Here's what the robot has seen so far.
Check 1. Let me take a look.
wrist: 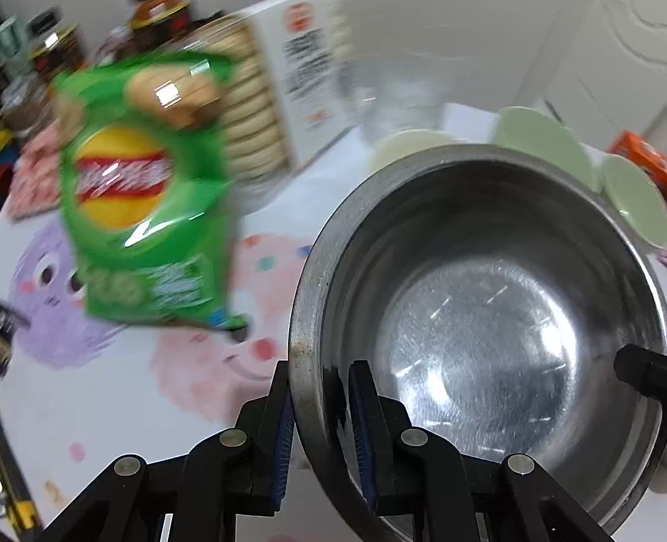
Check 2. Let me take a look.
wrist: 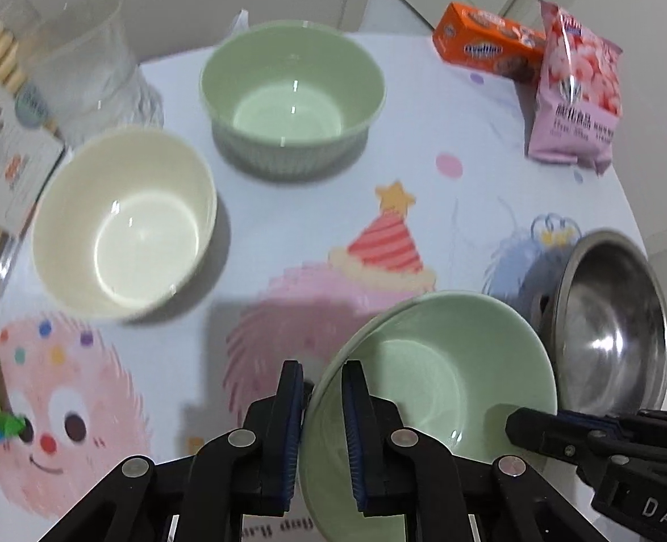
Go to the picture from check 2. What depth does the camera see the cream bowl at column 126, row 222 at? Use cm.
Estimated at 21.3 cm.

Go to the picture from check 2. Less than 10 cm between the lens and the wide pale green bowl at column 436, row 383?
no

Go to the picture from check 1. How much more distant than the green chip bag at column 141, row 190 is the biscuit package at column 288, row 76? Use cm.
Around 5.5 cm, I think.

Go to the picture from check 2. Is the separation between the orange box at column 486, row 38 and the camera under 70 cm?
yes

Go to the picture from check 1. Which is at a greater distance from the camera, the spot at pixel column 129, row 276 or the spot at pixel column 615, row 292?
The spot at pixel column 129, row 276 is the farther one.

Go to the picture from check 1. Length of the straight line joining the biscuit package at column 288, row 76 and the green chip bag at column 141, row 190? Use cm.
Close to 13.9 cm.

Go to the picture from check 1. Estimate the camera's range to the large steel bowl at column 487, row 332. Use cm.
The depth is 16.0 cm.

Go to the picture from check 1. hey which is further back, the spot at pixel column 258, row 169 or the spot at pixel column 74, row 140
That's the spot at pixel column 258, row 169.

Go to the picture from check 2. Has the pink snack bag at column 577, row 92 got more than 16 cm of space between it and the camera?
yes

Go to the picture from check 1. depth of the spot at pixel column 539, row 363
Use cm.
About 15.5 cm from the camera.

